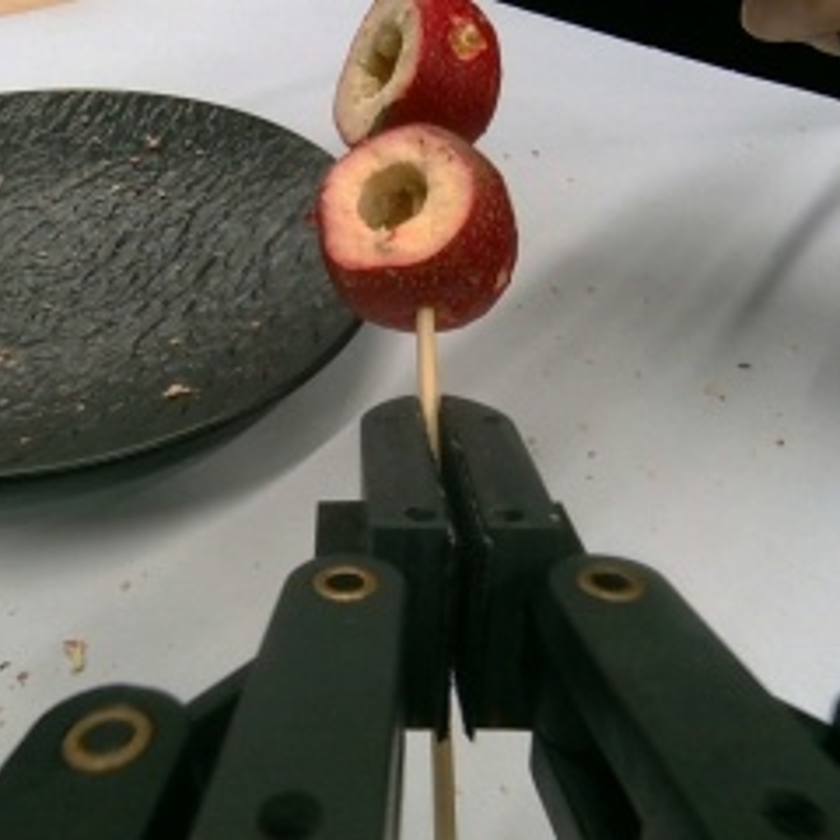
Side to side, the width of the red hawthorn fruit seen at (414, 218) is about 31 mm.
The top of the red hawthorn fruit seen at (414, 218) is 98 mm above the tabletop.
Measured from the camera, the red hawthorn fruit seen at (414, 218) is 119 mm away.
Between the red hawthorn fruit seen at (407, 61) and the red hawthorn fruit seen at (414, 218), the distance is 34 mm.
